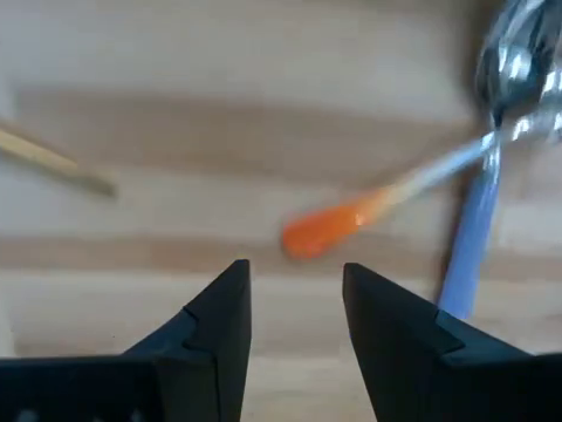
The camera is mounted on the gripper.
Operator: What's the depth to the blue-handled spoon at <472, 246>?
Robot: approximately 7.5 in
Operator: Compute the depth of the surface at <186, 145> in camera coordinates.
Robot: approximately 5.9 in
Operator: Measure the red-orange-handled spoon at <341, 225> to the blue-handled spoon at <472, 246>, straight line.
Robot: approximately 2.7 in
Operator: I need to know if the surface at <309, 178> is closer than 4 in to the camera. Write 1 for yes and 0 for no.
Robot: 0
